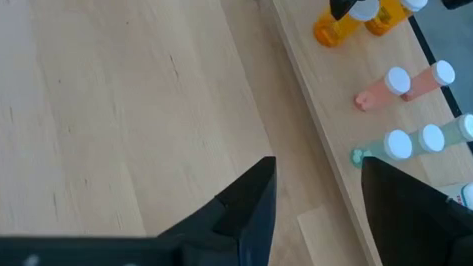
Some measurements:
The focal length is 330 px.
Input: Where's the smooth white cap at pixel (397, 138) relative to the claw, left or right?
Output: Right.
Input: Should the hand be moved left or right to match up with the small pink bottle at pixel (381, 93)?
Output: Right.
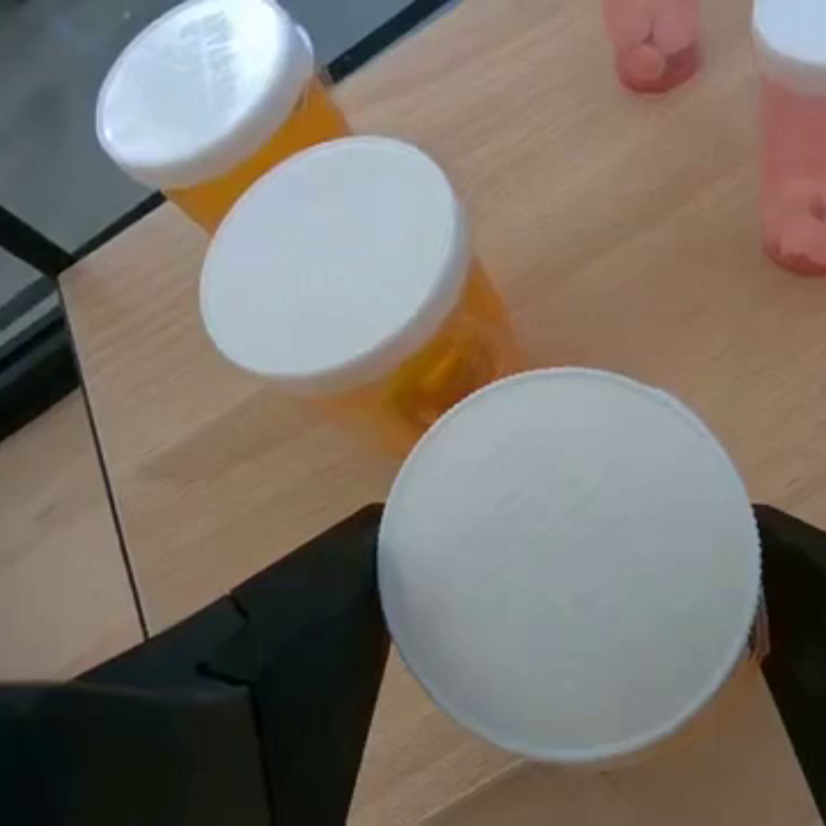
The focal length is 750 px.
Input: Where's the smooth white cap at pixel (336, 271) relative to the claw, left or right?
Output: Left.
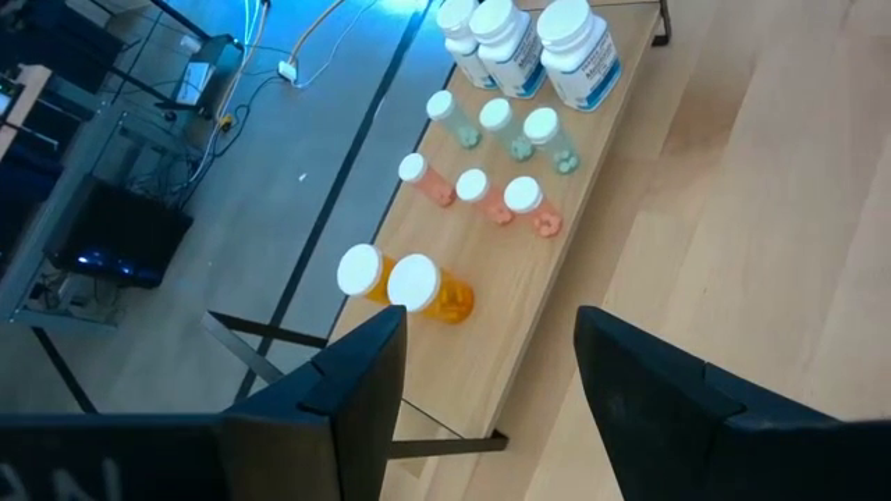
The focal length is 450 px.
Input: Where's the smooth white cap at pixel (359, 269) relative to the claw, left or right?
Output: Left.
